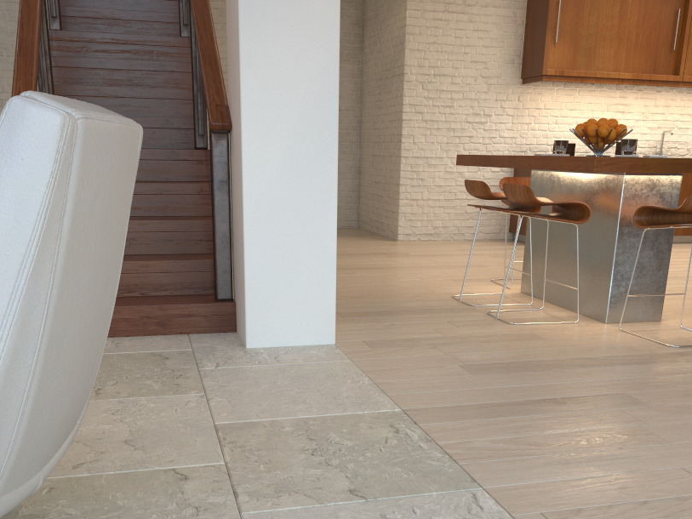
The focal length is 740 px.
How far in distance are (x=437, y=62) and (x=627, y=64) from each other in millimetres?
2029

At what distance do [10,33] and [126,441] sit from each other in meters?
7.36

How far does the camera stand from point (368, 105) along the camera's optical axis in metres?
9.27

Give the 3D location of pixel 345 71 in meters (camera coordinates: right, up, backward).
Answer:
(-0.01, 2.22, -9.45)

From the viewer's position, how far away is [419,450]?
2327 millimetres

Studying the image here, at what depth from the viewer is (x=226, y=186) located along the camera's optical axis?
3.85 metres

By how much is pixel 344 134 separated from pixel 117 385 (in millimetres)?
6966

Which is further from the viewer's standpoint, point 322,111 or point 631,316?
point 631,316

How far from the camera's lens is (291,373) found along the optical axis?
3173 mm

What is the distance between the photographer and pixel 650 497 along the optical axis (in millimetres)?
2015

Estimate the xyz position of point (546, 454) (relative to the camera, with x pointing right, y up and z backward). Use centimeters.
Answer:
(64, -62, -231)

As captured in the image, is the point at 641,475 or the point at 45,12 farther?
the point at 45,12

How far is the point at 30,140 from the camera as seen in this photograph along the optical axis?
1.17 meters

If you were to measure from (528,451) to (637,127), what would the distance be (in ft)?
24.2

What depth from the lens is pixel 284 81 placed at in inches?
136

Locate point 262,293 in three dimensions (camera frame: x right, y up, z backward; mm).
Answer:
(-398, -162, -3562)

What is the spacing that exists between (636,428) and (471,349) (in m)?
1.16

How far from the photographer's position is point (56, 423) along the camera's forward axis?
144 centimetres

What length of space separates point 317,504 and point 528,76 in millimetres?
7090

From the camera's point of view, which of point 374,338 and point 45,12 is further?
point 45,12

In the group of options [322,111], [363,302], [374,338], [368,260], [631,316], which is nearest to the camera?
[322,111]

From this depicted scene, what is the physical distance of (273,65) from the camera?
3.45 meters

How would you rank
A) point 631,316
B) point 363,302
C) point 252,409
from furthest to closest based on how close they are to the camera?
point 363,302 → point 631,316 → point 252,409
